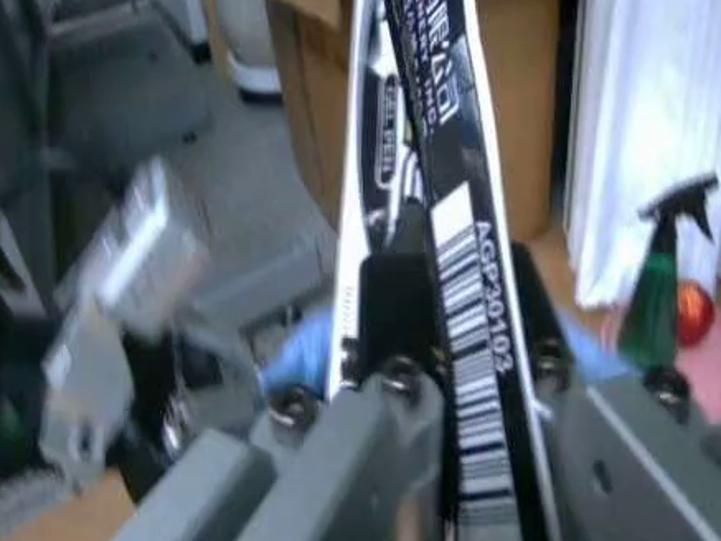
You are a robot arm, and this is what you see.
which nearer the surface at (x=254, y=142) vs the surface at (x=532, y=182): The surface at (x=532, y=182).
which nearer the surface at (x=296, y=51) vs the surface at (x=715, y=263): The surface at (x=715, y=263).
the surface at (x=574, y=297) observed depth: 84 cm.
